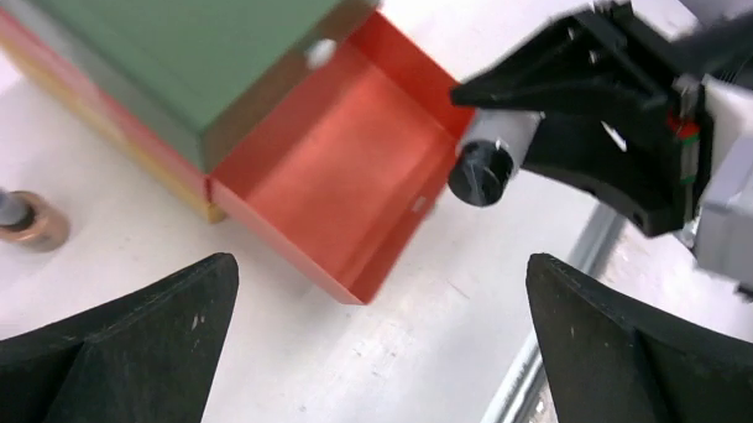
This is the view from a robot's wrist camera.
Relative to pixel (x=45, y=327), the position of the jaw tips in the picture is higher.
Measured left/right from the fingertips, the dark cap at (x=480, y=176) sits 47 millimeters right.
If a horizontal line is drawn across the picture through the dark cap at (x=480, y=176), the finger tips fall below it.
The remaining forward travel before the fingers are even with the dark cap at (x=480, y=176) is 85 millimeters.
